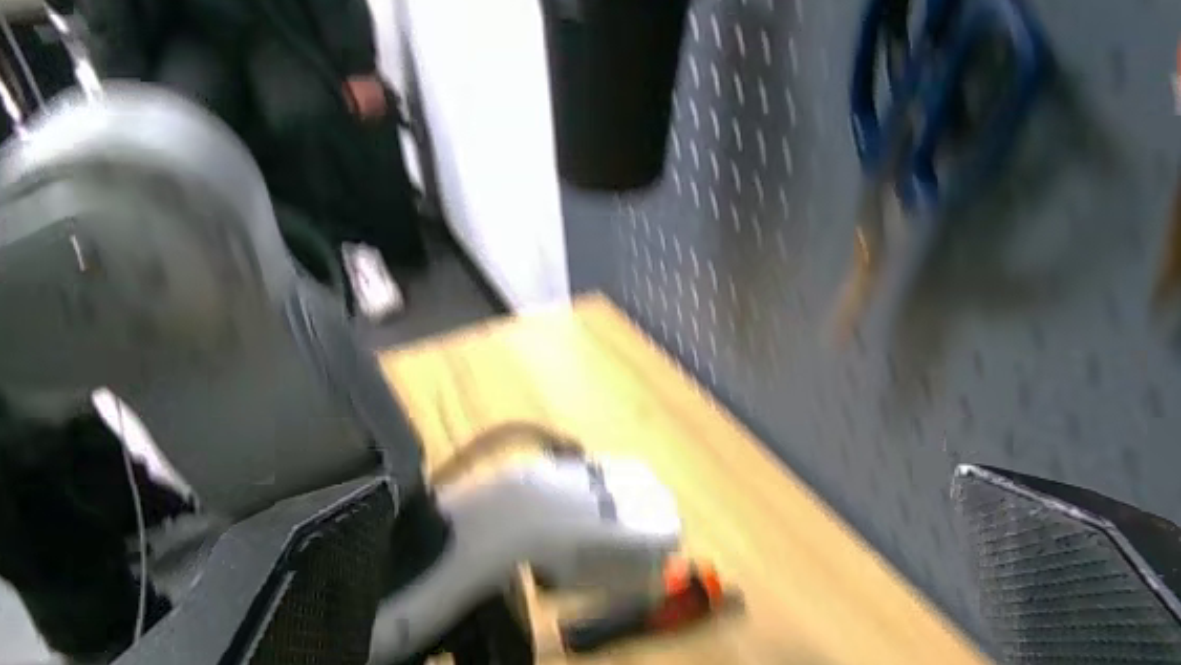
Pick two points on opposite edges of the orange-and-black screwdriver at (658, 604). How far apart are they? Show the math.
Physical size ≈ 9.0 cm
Edges: (565, 651), (717, 575)
Size in the image = √((717 − 565)² + (651 − 575)²) = 170 px
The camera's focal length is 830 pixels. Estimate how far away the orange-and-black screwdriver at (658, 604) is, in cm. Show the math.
Distance = focal length × physical size ÷ size in the image = 830 × 9.0 ÷ 170 = 43.9 cm
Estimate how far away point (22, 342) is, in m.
0.191
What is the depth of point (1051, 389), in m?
0.321
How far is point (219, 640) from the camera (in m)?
0.065
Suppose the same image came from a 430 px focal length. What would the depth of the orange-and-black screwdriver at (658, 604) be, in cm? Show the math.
Distance = focal length × physical size ÷ size in the image = 430 × 9.0 ÷ 170 = 22.8 cm
